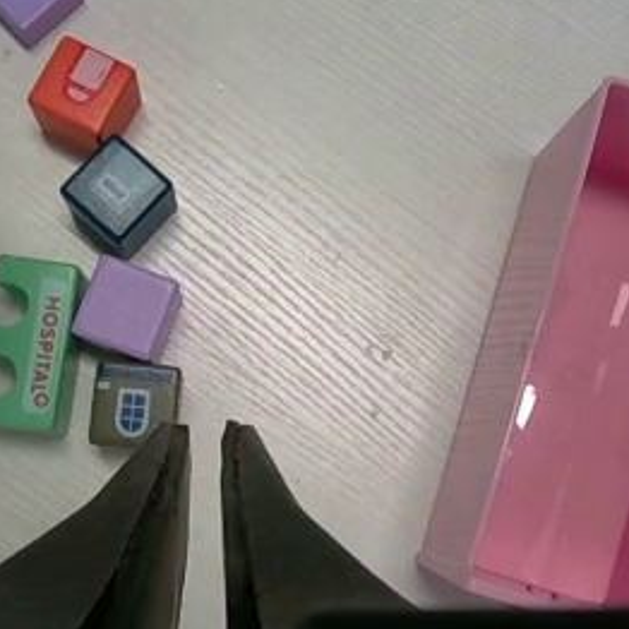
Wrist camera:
Given that the pink tray @ x=606, y=435 won't move, must the orange block @ x=82, y=99 go left or right to reach it? -> right
To bring the pink tray @ x=606, y=435 to the blue block @ x=118, y=198, is the motion to the right or to the left in the image? -> left
Is the orange block @ x=82, y=99 too wide to go between the gripper's fingers at their full opening of 20 mm? -> Yes.
relative to the pink tray @ x=606, y=435, is the orange block @ x=82, y=99 down or up in the photo -> up
